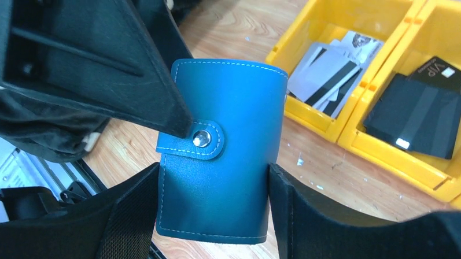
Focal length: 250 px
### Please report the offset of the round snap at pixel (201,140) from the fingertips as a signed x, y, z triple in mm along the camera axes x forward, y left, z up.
(-22, 6, 18)

